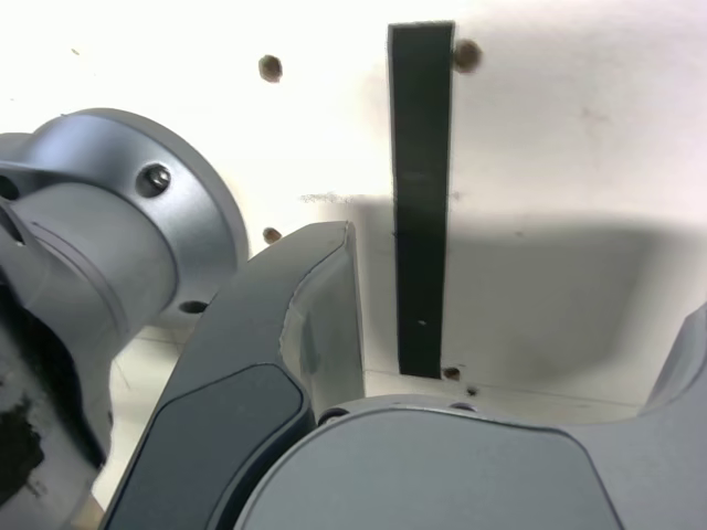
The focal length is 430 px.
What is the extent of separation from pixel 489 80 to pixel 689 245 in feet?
0.292

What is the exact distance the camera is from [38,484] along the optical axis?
126 millimetres

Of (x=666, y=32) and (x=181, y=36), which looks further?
(x=181, y=36)

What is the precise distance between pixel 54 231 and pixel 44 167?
41 millimetres

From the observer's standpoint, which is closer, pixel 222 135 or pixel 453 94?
pixel 453 94

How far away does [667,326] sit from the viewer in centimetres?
16.3

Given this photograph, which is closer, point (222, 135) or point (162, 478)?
point (162, 478)

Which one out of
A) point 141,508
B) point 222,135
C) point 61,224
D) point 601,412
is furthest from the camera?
point 601,412

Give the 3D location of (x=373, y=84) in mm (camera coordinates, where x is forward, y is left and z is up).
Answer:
(142, -8, 60)

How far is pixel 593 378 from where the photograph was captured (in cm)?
18.4

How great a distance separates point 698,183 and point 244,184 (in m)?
0.158

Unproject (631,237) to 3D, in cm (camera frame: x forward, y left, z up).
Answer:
(14.8, -9.8, 1.0)

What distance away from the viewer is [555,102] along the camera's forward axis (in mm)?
132

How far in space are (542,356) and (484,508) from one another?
0.492 ft

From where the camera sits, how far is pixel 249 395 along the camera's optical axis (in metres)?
0.072

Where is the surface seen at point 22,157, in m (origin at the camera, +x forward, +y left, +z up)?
(0.166, 0.127, 0.042)

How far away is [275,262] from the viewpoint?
0.342 feet

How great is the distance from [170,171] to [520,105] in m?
0.127

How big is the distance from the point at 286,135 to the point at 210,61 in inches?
1.42

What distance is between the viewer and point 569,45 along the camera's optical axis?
0.123m

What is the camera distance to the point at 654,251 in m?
0.149

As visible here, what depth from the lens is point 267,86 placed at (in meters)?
0.151

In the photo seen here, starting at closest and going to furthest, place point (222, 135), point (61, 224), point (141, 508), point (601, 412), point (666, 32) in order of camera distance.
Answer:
point (141, 508)
point (666, 32)
point (61, 224)
point (222, 135)
point (601, 412)
